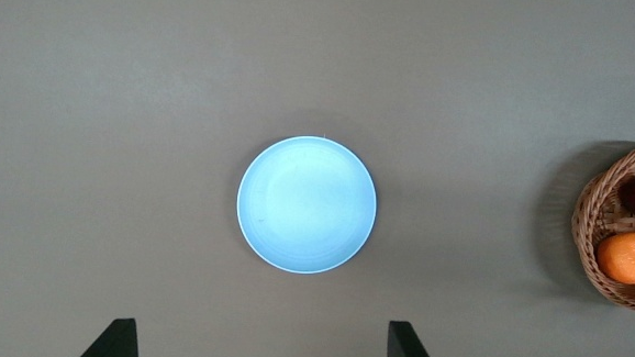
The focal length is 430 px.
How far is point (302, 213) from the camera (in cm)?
62.9
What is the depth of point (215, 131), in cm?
61.8
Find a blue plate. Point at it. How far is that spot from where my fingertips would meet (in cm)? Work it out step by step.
Where the fingertips would meet: at (262, 345), depth ≈ 16.4 cm
Blue plate: at (308, 203), depth ≈ 62.7 cm
Ahead = object depth − fingertip depth = 62.7 − 16.4 = 46.3 cm
Right of the fingertips ≈ 3.8 cm
Down from the fingertips ≈ -3.5 cm
Distance = √(ahead² + right² + down²) = √(46.3² + 3.8² + (-3.5)²) = 46.6 cm
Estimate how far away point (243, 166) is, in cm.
62.5
